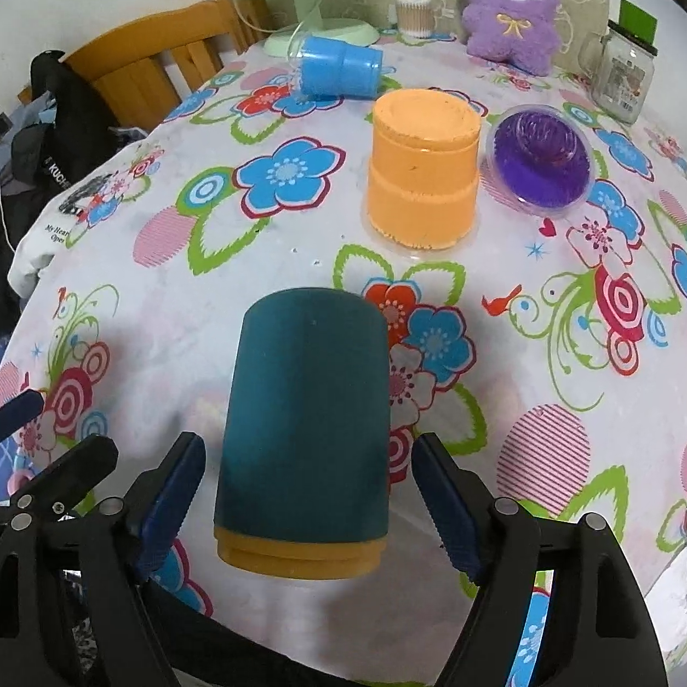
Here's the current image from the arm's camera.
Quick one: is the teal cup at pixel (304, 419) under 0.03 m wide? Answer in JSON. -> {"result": false}
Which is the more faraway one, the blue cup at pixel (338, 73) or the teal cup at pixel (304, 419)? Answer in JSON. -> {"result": "blue cup"}
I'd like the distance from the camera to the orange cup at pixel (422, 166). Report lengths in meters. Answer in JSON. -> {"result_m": 0.13}
